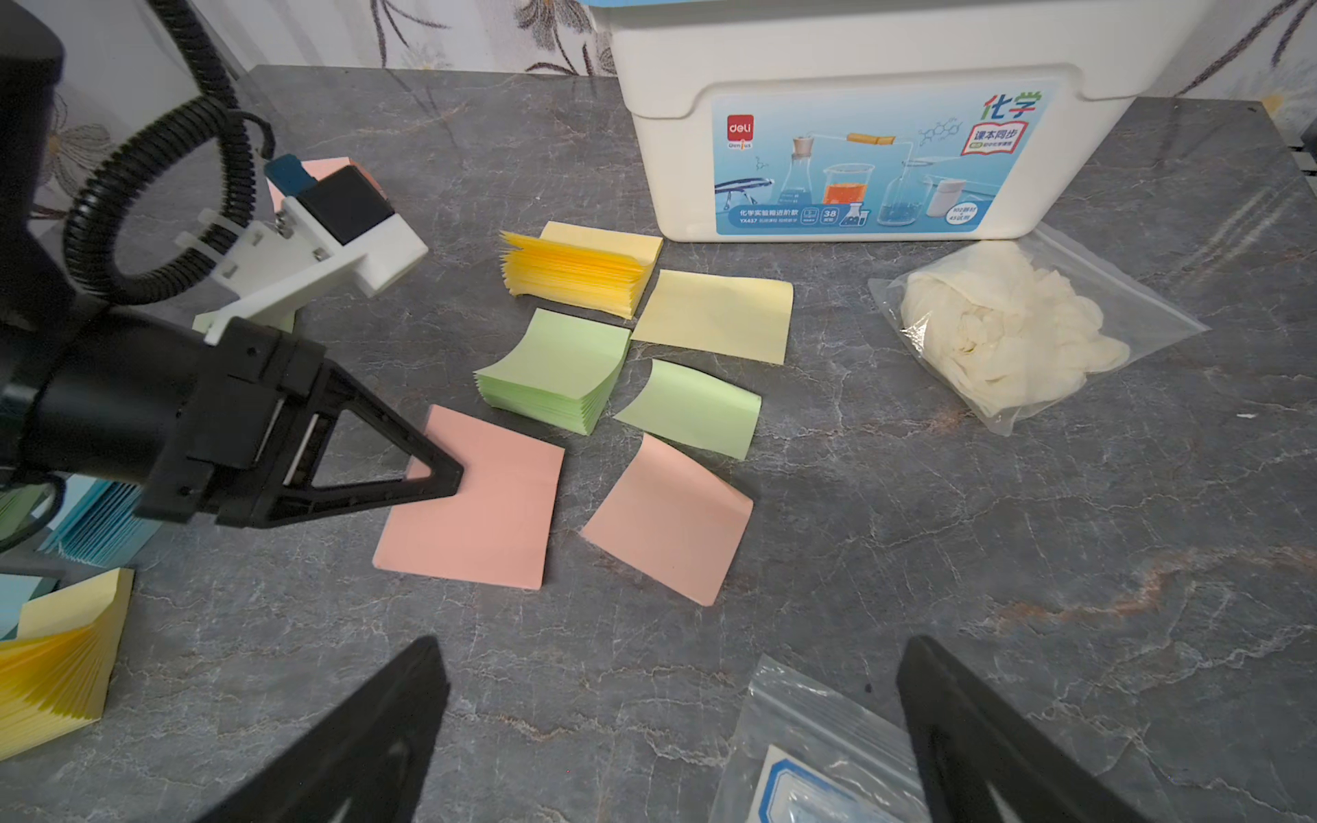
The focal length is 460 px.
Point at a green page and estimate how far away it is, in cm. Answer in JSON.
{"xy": [688, 407], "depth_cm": 29.7}
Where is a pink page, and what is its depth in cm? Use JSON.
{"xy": [473, 535], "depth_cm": 25.9}
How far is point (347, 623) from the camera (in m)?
0.258
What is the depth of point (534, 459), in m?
0.276
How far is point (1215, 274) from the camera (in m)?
0.305
